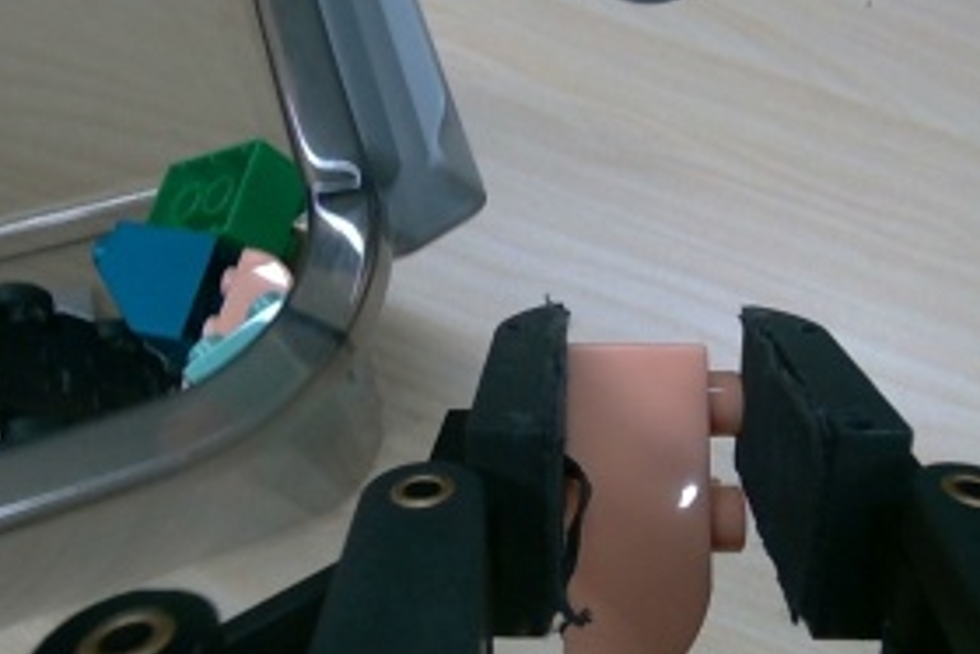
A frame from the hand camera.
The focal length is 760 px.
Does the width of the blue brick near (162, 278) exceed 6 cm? no
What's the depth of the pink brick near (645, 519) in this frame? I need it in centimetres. The camera is 9.6 cm from the pink brick near (645, 519).
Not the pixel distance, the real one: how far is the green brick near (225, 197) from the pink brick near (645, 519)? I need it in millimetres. The distance is about 180 mm.
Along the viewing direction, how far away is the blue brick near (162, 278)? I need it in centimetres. Somewhere near 20.7 cm.
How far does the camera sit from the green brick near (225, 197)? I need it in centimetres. 22.2 cm.
